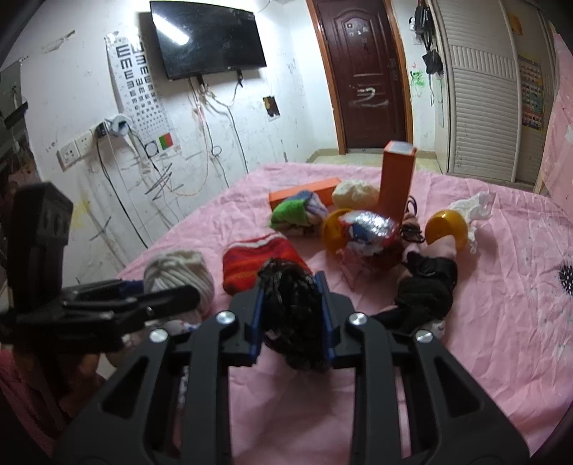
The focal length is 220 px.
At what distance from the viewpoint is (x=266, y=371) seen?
0.121 metres

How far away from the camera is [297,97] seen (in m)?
2.121

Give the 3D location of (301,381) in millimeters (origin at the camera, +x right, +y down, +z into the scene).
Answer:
(7, 96, 111)

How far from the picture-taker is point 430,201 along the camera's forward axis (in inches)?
8.95

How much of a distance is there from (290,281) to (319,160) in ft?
8.508

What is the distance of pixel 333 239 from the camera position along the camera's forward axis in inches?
7.23

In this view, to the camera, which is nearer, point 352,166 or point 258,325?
point 258,325

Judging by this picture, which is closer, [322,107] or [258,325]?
[258,325]

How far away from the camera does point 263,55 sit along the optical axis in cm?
137.8

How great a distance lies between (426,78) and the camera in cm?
157.0

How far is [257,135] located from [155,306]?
5.505 feet

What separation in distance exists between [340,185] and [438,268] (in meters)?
0.124

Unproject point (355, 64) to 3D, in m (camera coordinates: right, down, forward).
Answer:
(0.724, -1.804, 1.907)

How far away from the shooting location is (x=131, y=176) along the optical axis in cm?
79.7

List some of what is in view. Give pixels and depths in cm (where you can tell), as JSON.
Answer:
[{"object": "flat orange box", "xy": [326, 189], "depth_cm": 25.9}, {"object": "upright orange box", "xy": [396, 182], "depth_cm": 15.0}, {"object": "red striped sock", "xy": [258, 261]}, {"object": "shiny foil wrapper", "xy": [365, 229], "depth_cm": 15.0}, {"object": "black sock", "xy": [426, 290], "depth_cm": 10.8}, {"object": "crumpled black plastic bag", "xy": [294, 304], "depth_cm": 9.4}]

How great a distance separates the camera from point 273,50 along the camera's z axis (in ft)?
5.279

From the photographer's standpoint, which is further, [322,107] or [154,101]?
[322,107]

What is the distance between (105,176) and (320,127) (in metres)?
2.372
